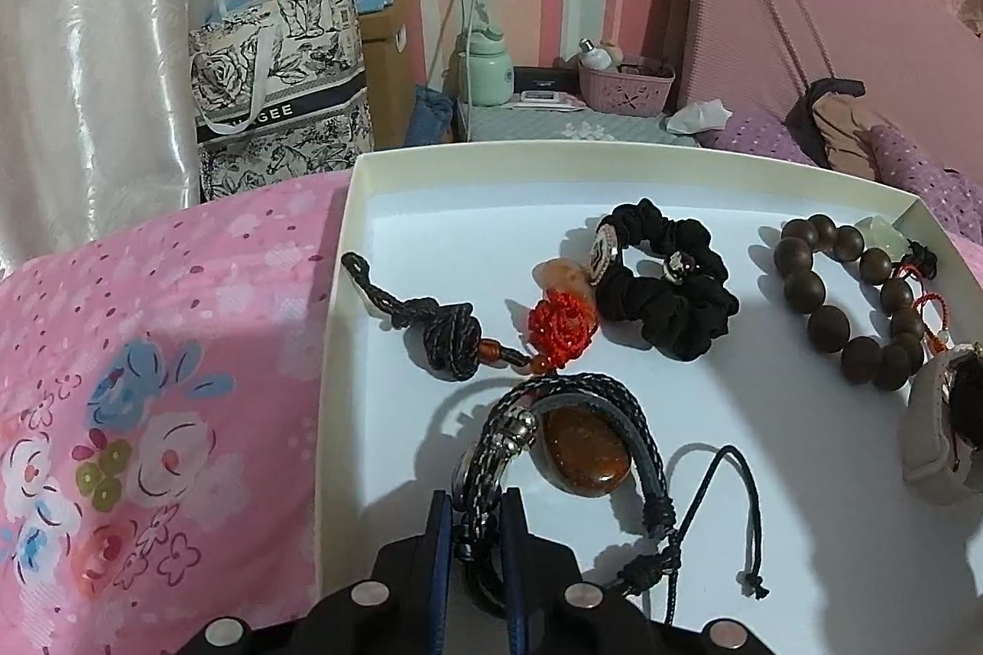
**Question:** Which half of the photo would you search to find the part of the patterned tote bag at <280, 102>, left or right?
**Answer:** left

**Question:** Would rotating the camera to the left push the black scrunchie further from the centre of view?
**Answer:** yes

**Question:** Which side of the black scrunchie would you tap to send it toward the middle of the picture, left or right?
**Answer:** right

